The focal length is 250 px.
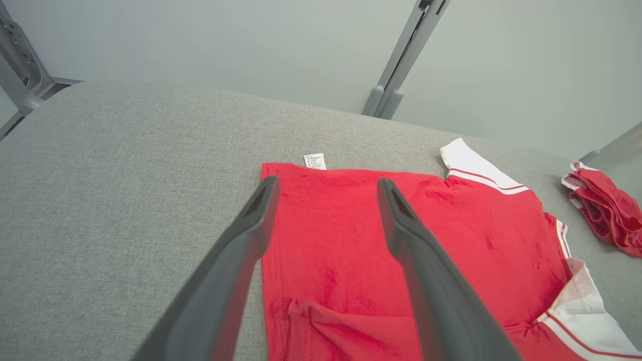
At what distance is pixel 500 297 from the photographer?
0.872 ft

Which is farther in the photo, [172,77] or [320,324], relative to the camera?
[172,77]

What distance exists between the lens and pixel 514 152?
494mm

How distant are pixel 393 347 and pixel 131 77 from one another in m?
0.893

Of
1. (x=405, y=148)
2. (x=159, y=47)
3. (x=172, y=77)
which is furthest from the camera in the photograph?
(x=172, y=77)

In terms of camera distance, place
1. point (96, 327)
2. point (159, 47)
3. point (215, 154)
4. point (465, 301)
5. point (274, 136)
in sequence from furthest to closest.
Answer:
1. point (159, 47)
2. point (274, 136)
3. point (215, 154)
4. point (96, 327)
5. point (465, 301)

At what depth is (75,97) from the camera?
31.5 cm

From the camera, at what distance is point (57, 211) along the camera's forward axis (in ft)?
0.706

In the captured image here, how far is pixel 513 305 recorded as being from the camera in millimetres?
264

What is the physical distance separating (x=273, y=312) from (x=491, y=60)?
870 millimetres

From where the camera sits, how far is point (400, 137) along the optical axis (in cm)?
41.9

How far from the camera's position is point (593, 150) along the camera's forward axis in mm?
1006

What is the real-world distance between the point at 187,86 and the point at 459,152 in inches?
17.13

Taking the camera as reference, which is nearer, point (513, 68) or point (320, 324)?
point (320, 324)

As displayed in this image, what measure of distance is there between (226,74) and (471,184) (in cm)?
67.8

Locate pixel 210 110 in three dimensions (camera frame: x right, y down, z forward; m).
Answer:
(-0.156, -0.087, 0.342)

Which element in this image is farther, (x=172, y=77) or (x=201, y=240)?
(x=172, y=77)

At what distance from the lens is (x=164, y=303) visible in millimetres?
193

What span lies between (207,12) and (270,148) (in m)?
0.488

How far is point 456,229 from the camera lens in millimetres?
306

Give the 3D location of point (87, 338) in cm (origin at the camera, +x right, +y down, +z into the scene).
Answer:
(-17.4, 12.5, 16.9)

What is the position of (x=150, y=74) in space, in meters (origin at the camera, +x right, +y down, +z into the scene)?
(-0.491, -0.280, 0.688)

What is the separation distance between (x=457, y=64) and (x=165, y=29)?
0.813 metres
